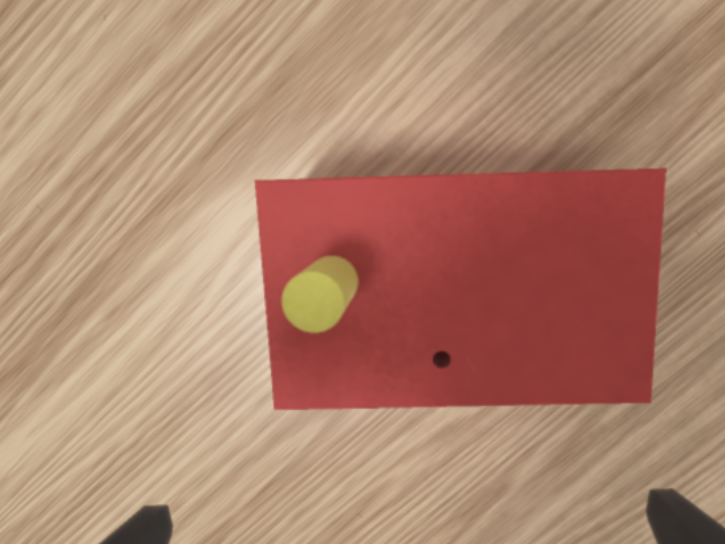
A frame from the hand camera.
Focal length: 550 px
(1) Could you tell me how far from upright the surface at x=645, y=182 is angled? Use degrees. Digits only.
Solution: 90
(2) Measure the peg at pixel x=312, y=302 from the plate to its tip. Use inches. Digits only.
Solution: 1
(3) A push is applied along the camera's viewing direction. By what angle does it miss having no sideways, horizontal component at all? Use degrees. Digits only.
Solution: 11
